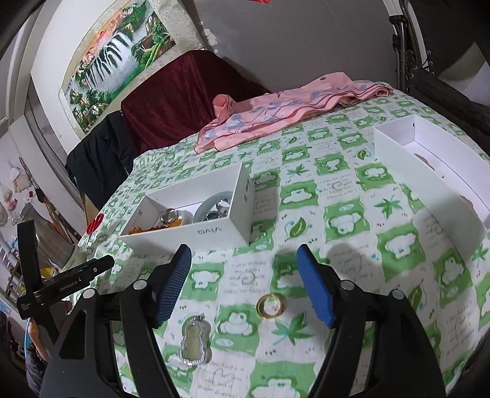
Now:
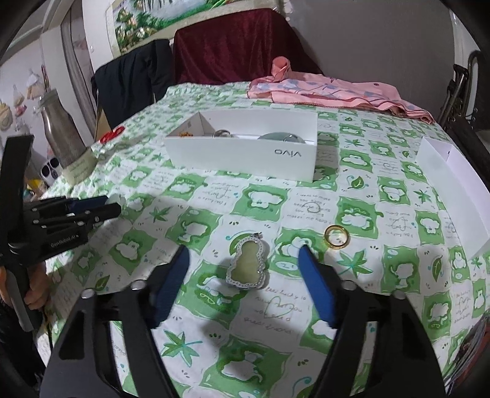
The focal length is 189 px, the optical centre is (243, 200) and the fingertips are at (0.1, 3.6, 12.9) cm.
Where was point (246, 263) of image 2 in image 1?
[194, 342]
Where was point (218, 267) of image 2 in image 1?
[176, 347]
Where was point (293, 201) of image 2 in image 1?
[229, 275]
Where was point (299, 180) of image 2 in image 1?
[236, 247]
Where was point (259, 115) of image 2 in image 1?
[196, 182]
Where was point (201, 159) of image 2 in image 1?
[155, 247]
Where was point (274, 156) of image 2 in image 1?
[200, 235]
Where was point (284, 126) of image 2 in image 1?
[220, 185]
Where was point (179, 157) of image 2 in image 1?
[139, 248]
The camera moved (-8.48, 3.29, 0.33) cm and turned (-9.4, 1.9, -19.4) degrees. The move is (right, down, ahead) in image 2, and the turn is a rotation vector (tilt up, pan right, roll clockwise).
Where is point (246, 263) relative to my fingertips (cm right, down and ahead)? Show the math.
Same point in image 1: (194, 342)
Lens distortion: too large to triangulate
Depth by eye ≈ 13.4 cm
Right of the camera = (x − centre x) × depth / focal length = (246 − 243) × 13.4 / 189 = 0.2 cm
Down from the camera = (y − centre y) × depth / focal length = (263 − 200) × 13.4 / 189 = 4.5 cm
Offset = (right, down, depth) − fingertips = (0.2, 4.5, 13.4) − (0.1, 3.6, 12.9) = (0.1, 0.9, 0.5) cm
Is that point where the fingertips would close? maybe
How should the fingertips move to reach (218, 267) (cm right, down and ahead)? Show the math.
Same point in image 1: (176, 347)
Lens distortion: too large to triangulate
Depth by eye ≈ 13.8 cm
Right of the camera ≈ -1.9 cm
Down from the camera ≈ 5.2 cm
Offset = (right, down, depth) − fingertips = (-1.9, 5.2, 13.8) − (0.1, 3.6, 12.9) = (-2.0, 1.6, 0.9) cm
Is that point where the fingertips would close? maybe
